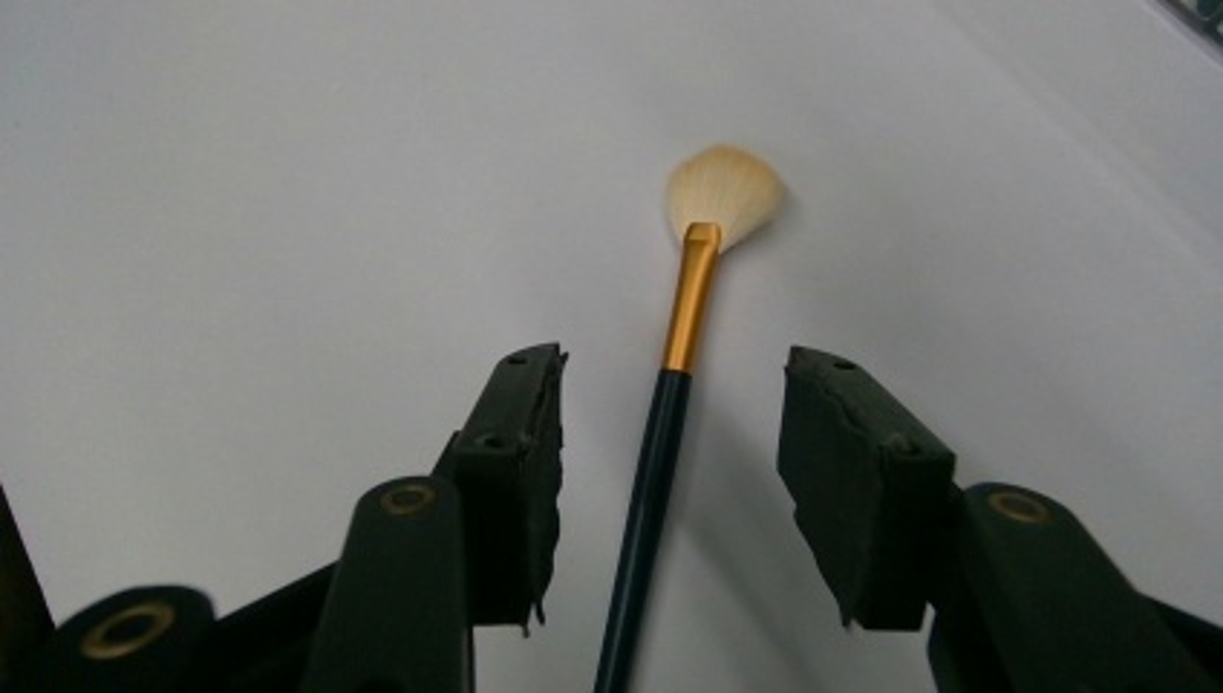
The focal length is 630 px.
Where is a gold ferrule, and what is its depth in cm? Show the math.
Location: (702, 238)
Edge pixels: (679, 371), (705, 223)
Apparent size = sqrt((705 - 679)**2 + (371 - 223)**2) = 150 px
True size ~ 3.5 cm
Depth = focal length * true size / apparent size = 630 * 3.5 / 150 = 14.7 cm
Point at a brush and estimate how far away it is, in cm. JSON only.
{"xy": [725, 186], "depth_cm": 14.5}
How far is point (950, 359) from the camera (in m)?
0.134
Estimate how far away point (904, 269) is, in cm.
14.0
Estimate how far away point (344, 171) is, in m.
0.171
